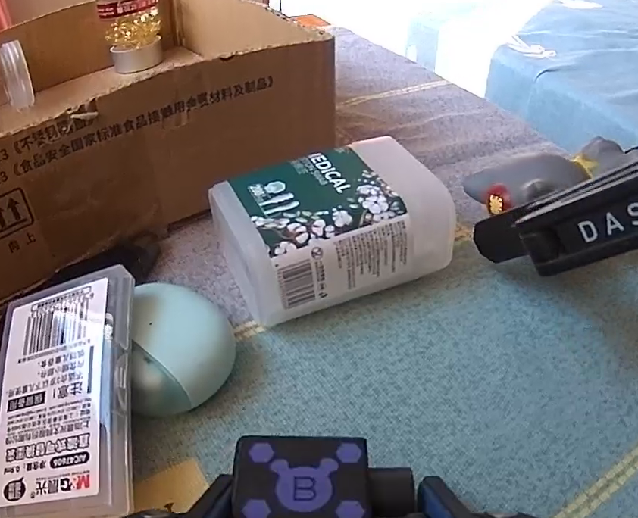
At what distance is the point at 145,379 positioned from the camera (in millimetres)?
178

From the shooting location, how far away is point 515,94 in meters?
0.765

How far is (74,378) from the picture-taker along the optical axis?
168 mm

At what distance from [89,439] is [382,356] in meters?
0.109

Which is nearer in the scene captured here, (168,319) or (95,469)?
(95,469)

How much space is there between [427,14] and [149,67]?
661mm

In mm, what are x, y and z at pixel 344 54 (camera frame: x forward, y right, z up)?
(448, 20, 170)

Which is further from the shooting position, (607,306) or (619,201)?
(607,306)

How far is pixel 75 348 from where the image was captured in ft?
0.573

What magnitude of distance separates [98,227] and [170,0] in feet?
0.901

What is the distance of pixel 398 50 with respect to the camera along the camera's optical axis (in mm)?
985

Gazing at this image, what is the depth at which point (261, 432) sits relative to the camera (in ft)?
0.600

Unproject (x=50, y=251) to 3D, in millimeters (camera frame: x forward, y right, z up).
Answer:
(231, -118, 7)

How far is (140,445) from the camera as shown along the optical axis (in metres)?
0.179

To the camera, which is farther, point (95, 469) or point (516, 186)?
point (516, 186)

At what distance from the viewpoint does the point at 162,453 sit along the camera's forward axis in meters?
0.177

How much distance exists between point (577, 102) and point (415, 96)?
400 millimetres

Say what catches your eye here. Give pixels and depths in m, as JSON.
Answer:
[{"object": "box", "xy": [95, 149], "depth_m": 0.218}, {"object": "black toy robot cube", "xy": [315, 513], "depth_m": 0.122}]
